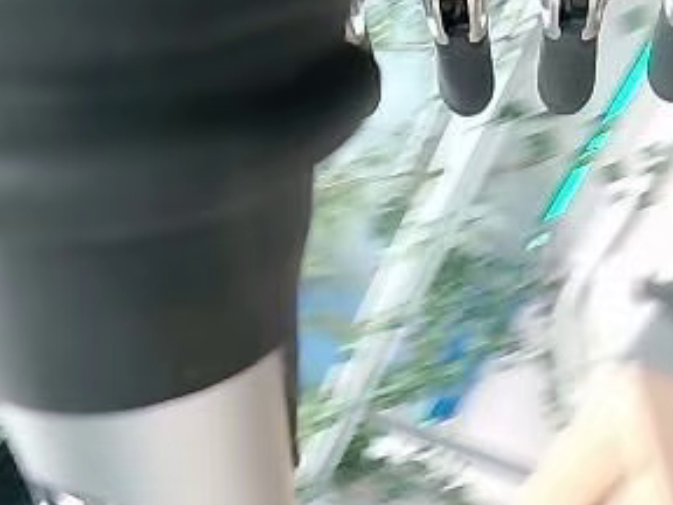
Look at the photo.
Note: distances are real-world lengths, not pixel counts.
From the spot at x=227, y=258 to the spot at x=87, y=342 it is 15 millimetres.
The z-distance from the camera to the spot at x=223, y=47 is 59 millimetres.
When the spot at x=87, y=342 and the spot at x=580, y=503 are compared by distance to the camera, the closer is the spot at x=87, y=342.
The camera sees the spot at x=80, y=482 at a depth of 83 millimetres.
